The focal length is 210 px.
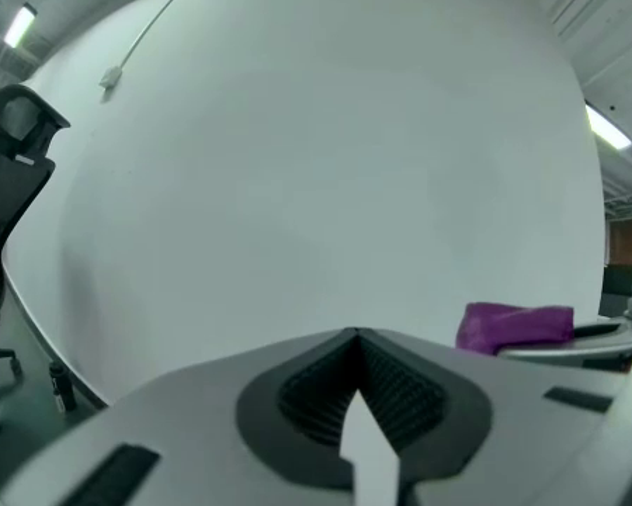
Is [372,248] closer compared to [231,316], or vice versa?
[372,248]

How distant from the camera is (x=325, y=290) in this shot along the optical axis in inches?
17.75

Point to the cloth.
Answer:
(516, 326)

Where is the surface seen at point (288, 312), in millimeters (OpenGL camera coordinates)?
(-61, -129, -463)

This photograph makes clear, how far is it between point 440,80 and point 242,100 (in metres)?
0.546

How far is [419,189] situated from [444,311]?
0.919ft

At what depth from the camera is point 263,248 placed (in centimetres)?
47.1

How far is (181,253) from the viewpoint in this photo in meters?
0.504

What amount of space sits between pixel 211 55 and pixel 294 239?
0.673m

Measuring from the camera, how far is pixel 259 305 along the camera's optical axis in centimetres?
47.3

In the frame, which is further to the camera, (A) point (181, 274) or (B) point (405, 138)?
(A) point (181, 274)

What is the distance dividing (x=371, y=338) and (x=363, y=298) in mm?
351

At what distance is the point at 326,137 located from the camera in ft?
1.470

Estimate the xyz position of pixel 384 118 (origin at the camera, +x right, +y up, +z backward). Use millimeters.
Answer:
(153, 322, -426)

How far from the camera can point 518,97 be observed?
1.125 ft

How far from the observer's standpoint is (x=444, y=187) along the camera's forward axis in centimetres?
40.3

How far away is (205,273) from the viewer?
1.619 ft
